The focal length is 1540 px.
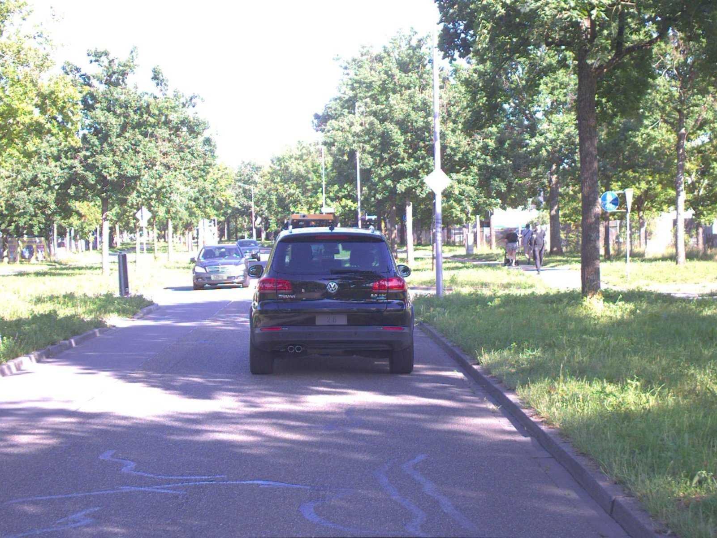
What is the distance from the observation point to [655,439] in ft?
33.1

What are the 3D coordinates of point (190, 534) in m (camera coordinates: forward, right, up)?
(8.09, -0.88, -1.38)

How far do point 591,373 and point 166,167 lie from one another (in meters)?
47.4

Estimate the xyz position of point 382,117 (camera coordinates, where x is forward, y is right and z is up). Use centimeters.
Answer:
(6568, 102, 644)

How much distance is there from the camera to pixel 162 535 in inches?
314

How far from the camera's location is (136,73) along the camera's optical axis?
6040 centimetres

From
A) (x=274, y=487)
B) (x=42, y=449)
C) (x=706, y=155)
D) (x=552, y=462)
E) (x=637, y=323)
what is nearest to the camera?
(x=274, y=487)

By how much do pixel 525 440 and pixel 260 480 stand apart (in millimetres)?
2641

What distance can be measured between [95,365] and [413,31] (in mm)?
49877

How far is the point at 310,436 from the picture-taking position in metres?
12.0

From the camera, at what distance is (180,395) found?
15237mm

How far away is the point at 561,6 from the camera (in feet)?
68.2

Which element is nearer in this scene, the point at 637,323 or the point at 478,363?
the point at 478,363

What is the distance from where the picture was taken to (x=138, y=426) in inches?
501

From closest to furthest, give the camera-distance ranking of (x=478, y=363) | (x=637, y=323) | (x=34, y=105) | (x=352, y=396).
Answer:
(x=352, y=396) → (x=478, y=363) → (x=637, y=323) → (x=34, y=105)

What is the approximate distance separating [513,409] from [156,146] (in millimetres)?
47023

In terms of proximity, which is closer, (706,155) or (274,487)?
(274,487)

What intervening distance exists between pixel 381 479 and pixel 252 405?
4740 millimetres

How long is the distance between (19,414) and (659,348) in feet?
21.7

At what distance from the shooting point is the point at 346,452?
11139 mm

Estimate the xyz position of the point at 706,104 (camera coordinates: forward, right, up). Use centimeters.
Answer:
(4947, 1122, 528)

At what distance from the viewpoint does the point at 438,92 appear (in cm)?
5638

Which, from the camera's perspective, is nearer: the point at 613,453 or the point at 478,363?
the point at 613,453
